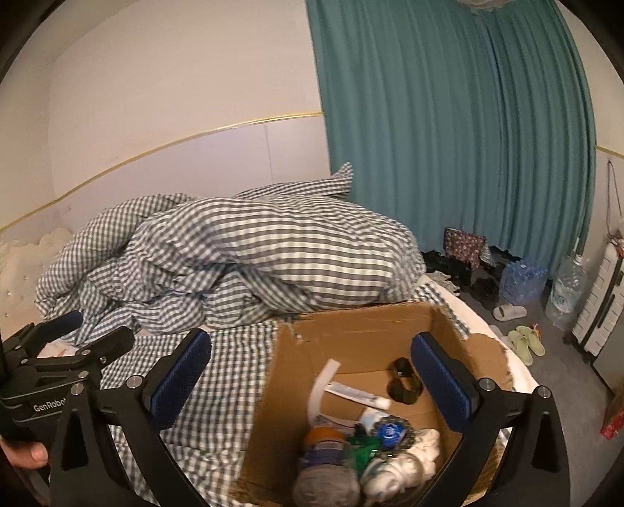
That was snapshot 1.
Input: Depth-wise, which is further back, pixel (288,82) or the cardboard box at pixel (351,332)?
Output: pixel (288,82)
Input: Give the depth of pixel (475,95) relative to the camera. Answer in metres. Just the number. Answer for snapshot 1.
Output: 1.208
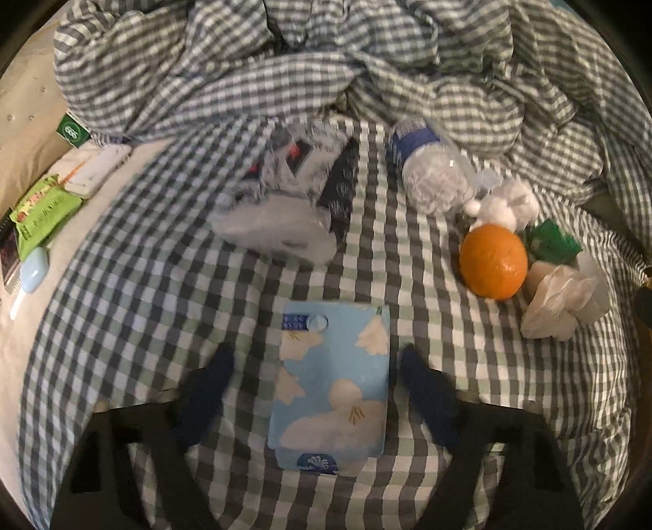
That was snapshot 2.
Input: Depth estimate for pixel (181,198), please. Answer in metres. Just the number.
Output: 0.190
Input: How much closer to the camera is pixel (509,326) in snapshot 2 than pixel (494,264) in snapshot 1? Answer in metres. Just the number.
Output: 1.426
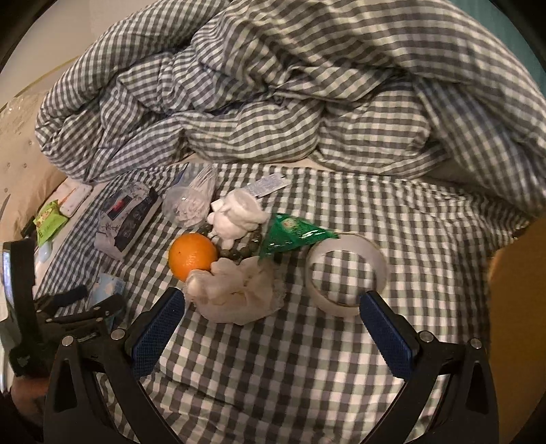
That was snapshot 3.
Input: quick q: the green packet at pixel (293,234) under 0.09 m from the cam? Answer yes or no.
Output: No
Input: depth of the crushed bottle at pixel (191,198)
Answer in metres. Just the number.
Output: 0.256
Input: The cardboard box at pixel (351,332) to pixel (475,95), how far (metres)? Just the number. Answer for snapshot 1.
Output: 2.031
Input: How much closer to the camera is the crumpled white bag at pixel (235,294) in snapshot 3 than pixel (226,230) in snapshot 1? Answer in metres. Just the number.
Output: 0.250
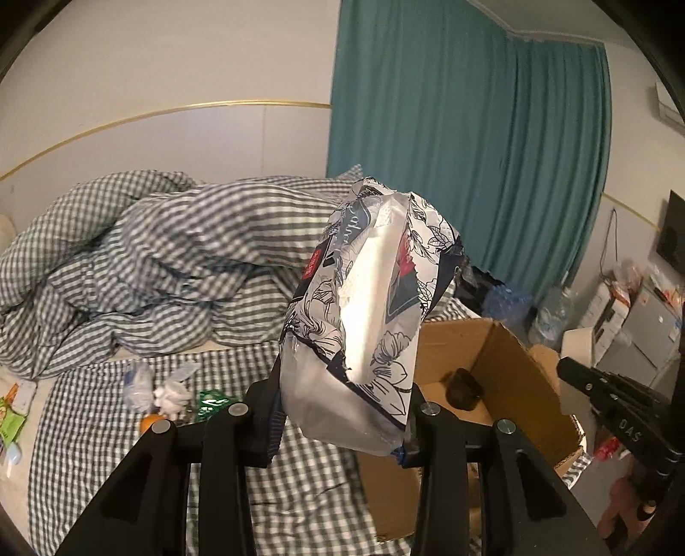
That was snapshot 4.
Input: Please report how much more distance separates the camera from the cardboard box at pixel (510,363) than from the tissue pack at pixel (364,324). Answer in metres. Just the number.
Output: 0.282
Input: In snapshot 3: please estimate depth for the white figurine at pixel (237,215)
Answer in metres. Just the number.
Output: 0.223
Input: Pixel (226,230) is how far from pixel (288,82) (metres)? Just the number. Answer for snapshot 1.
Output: 1.140
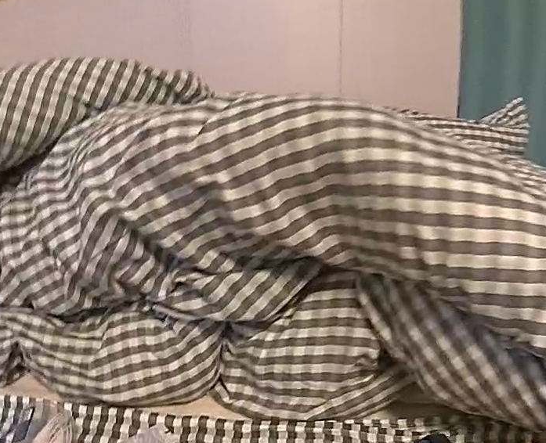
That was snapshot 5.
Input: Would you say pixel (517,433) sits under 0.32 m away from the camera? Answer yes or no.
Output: No
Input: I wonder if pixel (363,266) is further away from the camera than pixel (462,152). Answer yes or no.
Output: Yes
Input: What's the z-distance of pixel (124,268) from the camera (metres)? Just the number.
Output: 0.454
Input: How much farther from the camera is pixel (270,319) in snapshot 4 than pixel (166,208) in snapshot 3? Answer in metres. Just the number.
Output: 0.263
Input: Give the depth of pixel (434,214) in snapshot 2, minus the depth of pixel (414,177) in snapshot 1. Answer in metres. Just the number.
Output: -1.311
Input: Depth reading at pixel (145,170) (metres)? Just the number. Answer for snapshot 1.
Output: 1.134
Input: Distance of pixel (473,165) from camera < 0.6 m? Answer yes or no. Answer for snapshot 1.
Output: No
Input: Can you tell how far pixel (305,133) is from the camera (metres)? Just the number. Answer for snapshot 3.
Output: 0.299
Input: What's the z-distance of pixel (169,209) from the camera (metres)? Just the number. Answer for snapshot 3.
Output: 0.256
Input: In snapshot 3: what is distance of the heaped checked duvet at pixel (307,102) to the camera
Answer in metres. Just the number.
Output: 0.269
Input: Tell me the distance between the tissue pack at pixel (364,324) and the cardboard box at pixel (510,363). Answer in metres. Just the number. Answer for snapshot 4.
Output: 0.419
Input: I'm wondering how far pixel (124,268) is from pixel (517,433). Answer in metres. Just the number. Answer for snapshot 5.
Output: 0.432
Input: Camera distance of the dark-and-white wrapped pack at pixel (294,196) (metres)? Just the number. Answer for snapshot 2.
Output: 0.129
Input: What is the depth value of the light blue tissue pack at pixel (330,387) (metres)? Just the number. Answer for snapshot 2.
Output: 0.101
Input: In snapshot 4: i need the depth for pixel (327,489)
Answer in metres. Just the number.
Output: 0.301
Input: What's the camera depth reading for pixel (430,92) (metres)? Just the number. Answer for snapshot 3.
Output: 0.173
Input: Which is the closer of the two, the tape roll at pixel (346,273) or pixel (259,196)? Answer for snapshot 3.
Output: tape roll at pixel (346,273)
